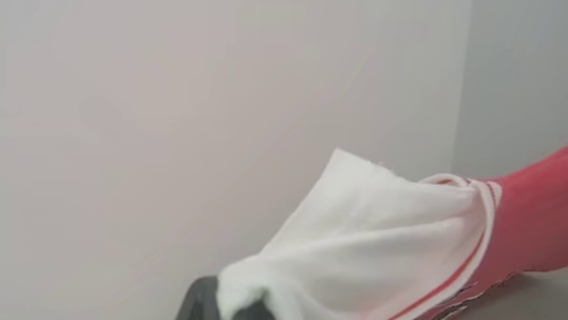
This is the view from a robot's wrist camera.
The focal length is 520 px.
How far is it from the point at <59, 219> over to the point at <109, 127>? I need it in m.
0.081 meters

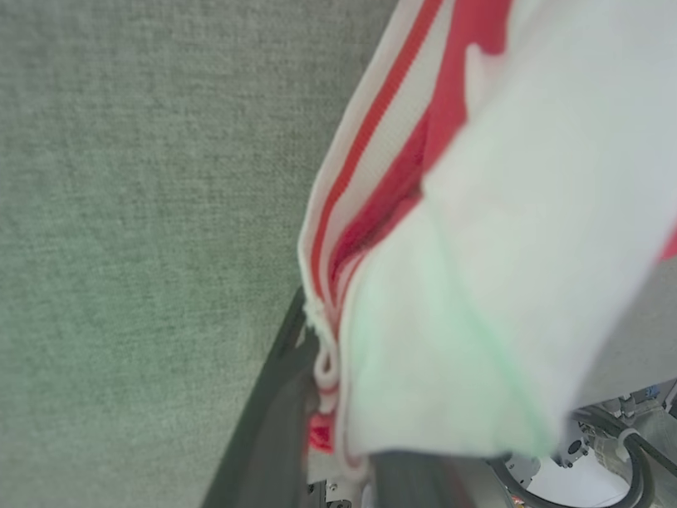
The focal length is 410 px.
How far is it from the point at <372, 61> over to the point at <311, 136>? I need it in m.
0.020 meters

